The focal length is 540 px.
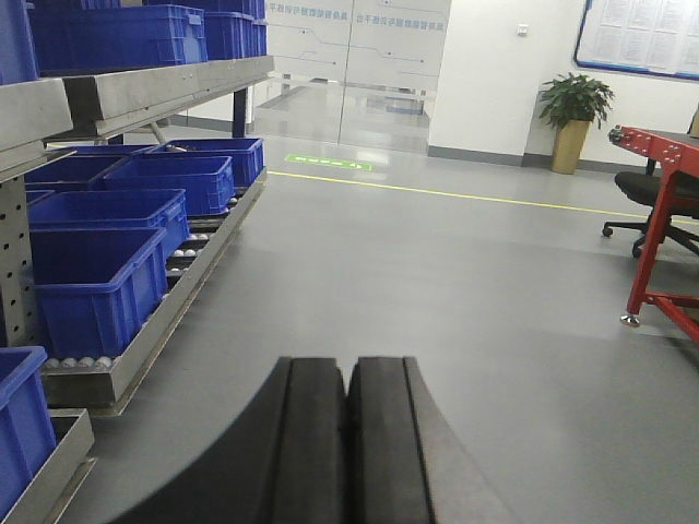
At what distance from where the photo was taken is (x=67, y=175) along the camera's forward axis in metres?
2.11

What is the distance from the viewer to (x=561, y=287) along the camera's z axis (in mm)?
2577

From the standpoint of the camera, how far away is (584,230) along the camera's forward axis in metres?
3.53

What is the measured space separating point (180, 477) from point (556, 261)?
3090 mm

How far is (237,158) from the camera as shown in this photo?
2.37 meters

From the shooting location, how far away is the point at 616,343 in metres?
2.11

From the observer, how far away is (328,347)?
185.6 centimetres

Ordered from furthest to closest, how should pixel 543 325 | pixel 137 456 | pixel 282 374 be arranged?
pixel 543 325 > pixel 137 456 > pixel 282 374

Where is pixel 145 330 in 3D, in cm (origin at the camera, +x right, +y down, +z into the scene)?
(-42.0, 20.1, 116.7)

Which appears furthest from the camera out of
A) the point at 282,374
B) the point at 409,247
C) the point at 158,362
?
the point at 409,247

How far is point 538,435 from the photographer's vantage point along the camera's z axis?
1.54 m

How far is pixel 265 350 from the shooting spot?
70.53 inches

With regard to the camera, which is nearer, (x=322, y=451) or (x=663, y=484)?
(x=322, y=451)

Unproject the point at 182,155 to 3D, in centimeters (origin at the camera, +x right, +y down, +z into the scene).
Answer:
(-67.4, -35.3, 231.6)

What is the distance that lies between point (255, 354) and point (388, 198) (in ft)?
7.26

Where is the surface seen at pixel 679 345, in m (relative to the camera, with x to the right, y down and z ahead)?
(1.345, 0.429, 2.145)

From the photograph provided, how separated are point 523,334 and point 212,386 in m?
1.21

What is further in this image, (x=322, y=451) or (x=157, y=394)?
(x=157, y=394)

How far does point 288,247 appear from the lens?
2.72 m

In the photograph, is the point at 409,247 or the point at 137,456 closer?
the point at 137,456

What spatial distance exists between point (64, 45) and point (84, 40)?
60mm

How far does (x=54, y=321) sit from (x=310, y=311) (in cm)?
112.8

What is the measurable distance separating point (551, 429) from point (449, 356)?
41.3cm
